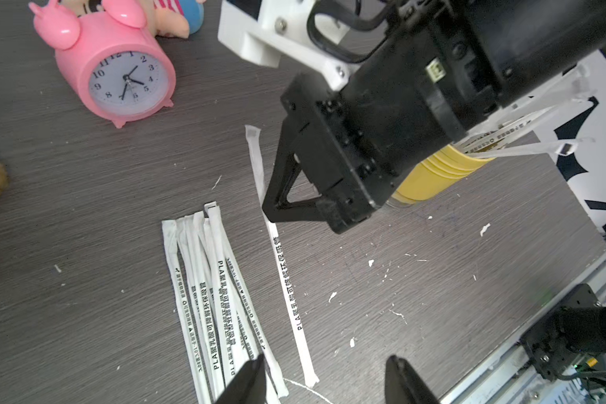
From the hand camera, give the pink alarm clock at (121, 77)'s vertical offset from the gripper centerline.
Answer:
Up 9.5cm
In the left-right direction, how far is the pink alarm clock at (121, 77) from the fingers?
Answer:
Left 22.6cm
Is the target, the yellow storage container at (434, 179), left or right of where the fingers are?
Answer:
Right
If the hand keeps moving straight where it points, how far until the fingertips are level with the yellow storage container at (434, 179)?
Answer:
25.7cm
